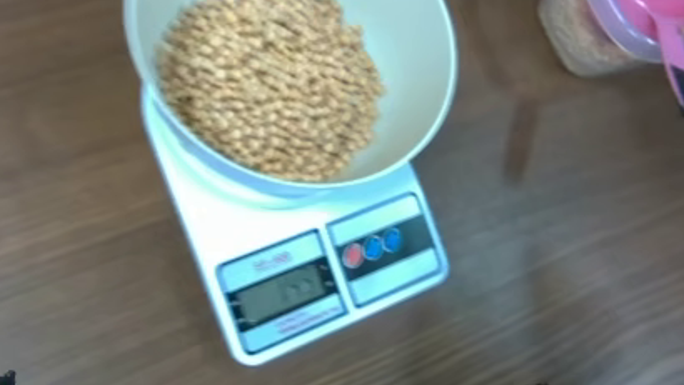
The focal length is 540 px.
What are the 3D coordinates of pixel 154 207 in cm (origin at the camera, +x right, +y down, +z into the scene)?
(-11.4, 0.9, 31.9)

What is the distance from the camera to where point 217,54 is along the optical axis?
0.30 m

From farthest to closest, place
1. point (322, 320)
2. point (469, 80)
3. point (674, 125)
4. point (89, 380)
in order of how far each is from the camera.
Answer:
point (674, 125) → point (469, 80) → point (322, 320) → point (89, 380)

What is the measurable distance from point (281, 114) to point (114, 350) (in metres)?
0.16

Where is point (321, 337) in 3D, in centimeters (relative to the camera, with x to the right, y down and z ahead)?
(-1.4, 9.0, 33.3)

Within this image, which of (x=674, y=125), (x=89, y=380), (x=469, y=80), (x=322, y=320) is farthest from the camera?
(x=674, y=125)

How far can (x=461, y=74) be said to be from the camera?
1.403ft

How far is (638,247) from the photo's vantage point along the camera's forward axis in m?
0.44

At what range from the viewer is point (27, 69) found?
31.4 centimetres

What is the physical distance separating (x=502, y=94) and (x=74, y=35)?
0.31m

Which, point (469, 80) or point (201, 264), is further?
point (469, 80)

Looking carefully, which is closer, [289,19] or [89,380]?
[89,380]

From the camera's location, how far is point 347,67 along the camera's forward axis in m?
0.33

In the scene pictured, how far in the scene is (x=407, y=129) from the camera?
29.8 cm

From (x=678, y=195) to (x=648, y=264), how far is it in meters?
0.07

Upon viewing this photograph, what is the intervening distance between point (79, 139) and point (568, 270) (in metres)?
0.35

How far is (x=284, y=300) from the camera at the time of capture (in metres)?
0.32

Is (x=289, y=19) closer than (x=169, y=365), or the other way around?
(x=169, y=365)

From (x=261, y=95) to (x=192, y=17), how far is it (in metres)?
0.06

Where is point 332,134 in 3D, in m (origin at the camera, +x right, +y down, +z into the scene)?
(-0.006, -0.033, 0.309)

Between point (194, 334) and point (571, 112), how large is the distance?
34.0 centimetres

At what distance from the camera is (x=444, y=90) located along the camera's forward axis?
28.8 centimetres

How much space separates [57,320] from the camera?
0.28 m
